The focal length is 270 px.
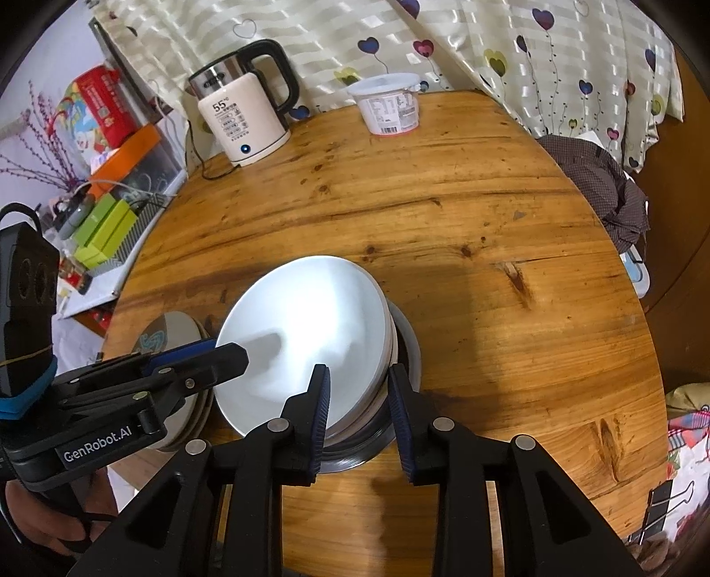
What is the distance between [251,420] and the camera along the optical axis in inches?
5.40

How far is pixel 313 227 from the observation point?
0.989 feet

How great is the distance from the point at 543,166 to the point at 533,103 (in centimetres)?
40.0

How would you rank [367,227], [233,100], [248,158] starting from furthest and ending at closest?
[248,158] → [233,100] → [367,227]

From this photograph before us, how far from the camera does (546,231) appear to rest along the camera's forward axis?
0.211 m

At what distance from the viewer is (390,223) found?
0.886ft

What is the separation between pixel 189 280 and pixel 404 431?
0.358m

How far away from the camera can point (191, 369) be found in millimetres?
116

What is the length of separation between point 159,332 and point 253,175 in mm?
324

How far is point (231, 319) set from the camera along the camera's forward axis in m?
0.166

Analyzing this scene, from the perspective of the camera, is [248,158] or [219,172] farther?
[219,172]

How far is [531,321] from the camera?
0.583 ft

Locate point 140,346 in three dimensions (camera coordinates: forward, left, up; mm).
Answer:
(248, 255, -53)

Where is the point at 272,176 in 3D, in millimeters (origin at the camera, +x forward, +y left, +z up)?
(405, 135, 206)

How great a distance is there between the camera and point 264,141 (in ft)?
1.472

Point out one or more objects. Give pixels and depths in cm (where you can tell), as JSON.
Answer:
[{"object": "white plate", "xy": [311, 311], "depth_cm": 17.1}, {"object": "white lidded tub", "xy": [391, 109], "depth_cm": 32.7}, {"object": "dark cloth", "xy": [613, 187]}, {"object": "metal bowl", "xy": [355, 457], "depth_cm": 13.1}, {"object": "electric kettle", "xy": [242, 120], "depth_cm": 39.7}, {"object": "beige plate", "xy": [173, 329], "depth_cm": 24.4}]

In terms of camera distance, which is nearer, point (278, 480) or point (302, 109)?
point (278, 480)

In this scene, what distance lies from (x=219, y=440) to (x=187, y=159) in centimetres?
69.8
